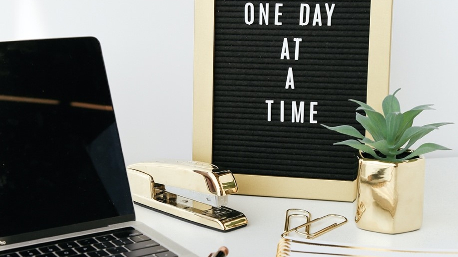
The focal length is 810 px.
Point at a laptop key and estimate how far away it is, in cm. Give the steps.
Pixel: (141, 245)
Opposite edges: (125, 247), (158, 243)
Span in the image = sqrt((158 - 125)^2 + (247 - 243)^2) = 33 px
Real span ≈ 3.2 cm
Distance from the camera = focal length * real span / span in the image = 810 * 3.2 / 33 = 78.5 cm
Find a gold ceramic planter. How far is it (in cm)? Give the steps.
Pixel: (390, 195)
Opposite edges: (380, 232), (400, 162)
Span in the image = sqrt((400 - 380)^2 + (232 - 162)^2) = 73 px
Real span ≈ 8.0 cm
Distance from the camera = focal length * real span / span in the image = 810 * 8.0 / 73 = 88.8 cm
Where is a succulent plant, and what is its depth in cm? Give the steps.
Pixel: (389, 131)
Opposite edges: (321, 124), (449, 123)
Span in the image = sqrt((449 - 321)^2 + (124 - 123)^2) = 128 px
Real span ≈ 14.2 cm
Distance from the camera = focal length * real span / span in the image = 810 * 14.2 / 128 = 89.9 cm
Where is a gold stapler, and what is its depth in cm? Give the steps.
Pixel: (186, 192)
Opposite edges: (127, 172), (245, 216)
Span in the image = sqrt((245 - 127)^2 + (216 - 172)^2) = 126 px
Real span ≈ 14.6 cm
Distance from the camera = focal length * real span / span in the image = 810 * 14.6 / 126 = 93.9 cm
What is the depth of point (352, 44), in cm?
98.4
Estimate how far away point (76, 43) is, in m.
0.86
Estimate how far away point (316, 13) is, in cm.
98.6
